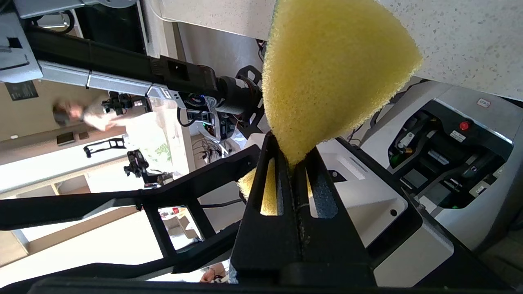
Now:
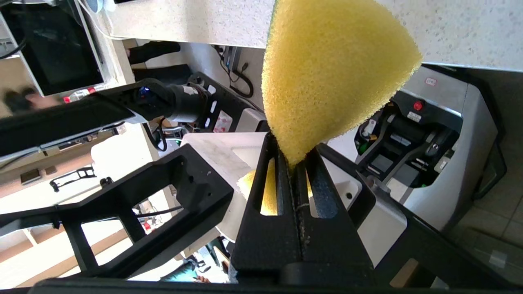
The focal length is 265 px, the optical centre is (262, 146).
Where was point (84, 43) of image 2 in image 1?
[133, 20]
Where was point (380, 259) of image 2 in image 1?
[417, 282]
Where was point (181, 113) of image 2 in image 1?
[231, 105]
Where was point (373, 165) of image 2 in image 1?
[406, 179]
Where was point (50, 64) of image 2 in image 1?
[102, 38]
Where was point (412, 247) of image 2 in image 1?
[455, 275]
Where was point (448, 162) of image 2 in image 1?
[487, 188]
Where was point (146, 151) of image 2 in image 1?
[179, 132]
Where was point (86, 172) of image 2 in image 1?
[117, 143]
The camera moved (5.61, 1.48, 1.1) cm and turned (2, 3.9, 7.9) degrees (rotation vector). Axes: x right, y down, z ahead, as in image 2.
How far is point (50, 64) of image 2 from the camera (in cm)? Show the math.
Match in image 1: (102, 38)
Lens distortion: small
With the camera's turn undone = (102, 38) rotated by (-2, -3.9, -7.9) degrees = (65, 69)
Shift in x = 65 - 50 = 15 px
Pixels from centre = 65 - 262 = -197 px
Depth = (focal length * move right - pixels from centre * move ahead) / shift = (265 * 5.61 - (-197) * 1.1) / 15 = (1486.65 - (-216.7)) / 15 = 1703.35 / 15 = 113.6 cm
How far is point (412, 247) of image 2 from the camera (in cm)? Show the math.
Match in image 1: (455, 275)
Lens distortion: small
With the camera's turn undone = (455, 275) rotated by (-2, -3.9, -7.9) degrees = (447, 254)
Shift in x = 447 - 412 = 35 px
Pixels from centre = 447 - 262 = 185 px
Depth = (focal length * move right - pixels from centre * move ahead) / shift = (265 * 5.61 - 185 * 1.1) / 35 = (1486.65 - 203.5) / 35 = 1283.15 / 35 = 36.7 cm
